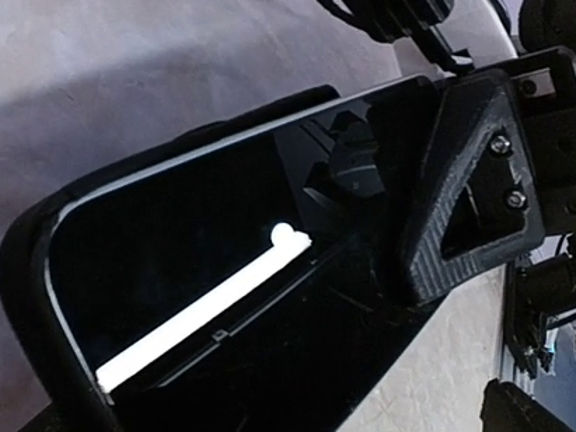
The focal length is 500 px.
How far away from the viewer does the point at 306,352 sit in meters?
0.10

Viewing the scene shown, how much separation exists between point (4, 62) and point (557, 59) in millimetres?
194

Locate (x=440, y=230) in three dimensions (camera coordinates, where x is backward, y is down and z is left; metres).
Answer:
(-0.133, 0.004, -0.042)

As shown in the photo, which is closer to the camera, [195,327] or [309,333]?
[195,327]

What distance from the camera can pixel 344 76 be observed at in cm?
35.6

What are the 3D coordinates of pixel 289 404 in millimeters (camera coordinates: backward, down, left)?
(-95, 38, 0)

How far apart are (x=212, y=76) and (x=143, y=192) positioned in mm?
167

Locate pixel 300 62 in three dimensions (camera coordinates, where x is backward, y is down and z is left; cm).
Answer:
(-31.0, -9.9, -0.8)

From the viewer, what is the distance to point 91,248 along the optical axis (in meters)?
0.07

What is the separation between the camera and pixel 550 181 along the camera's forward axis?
0.542 feet

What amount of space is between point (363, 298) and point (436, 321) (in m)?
0.22

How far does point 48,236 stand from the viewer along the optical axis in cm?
6.5

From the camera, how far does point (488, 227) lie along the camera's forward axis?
6.39 inches

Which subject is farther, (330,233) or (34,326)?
(330,233)

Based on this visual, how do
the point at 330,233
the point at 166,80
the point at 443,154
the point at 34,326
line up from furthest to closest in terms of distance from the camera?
the point at 166,80 > the point at 443,154 > the point at 330,233 > the point at 34,326

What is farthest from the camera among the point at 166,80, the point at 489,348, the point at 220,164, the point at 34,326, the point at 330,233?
the point at 489,348

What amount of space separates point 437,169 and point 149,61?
132 millimetres

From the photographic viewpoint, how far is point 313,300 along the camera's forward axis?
105 mm

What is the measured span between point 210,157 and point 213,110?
0.463 feet

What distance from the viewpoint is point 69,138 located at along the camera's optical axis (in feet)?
0.51

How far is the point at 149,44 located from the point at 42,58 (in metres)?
0.06

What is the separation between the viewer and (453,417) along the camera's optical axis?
293 mm

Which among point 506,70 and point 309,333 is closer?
point 309,333
